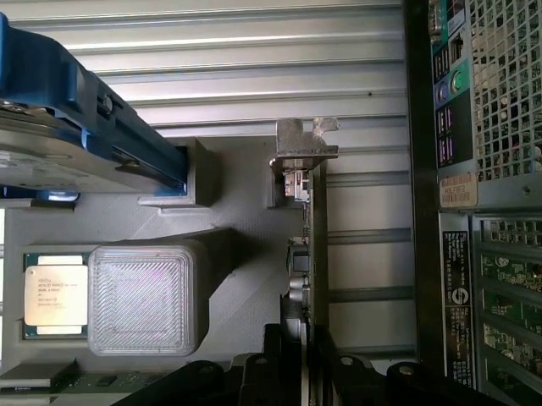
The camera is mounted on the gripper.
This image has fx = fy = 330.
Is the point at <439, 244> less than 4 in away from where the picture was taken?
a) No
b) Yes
a

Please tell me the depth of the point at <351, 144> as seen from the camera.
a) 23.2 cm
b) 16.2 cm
a

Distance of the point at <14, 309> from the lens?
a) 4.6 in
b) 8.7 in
b

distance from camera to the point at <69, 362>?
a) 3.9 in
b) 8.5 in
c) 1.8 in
b

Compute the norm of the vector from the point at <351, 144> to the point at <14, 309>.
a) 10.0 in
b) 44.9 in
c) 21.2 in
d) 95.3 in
a

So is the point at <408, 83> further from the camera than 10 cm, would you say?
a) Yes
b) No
a

